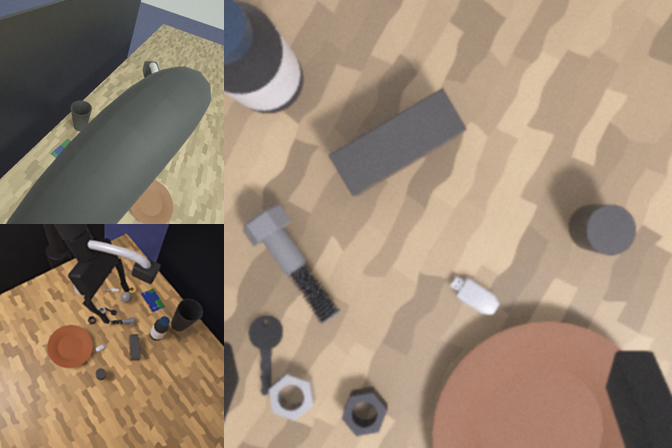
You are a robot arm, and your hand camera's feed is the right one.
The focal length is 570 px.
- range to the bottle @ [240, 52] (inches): 10
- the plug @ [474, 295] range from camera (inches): 15
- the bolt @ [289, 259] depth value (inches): 14
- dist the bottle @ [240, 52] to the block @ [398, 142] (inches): 4
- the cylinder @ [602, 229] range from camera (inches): 14
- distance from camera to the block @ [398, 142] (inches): 13
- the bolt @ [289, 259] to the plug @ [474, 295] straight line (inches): 5
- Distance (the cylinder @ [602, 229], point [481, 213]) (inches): 3
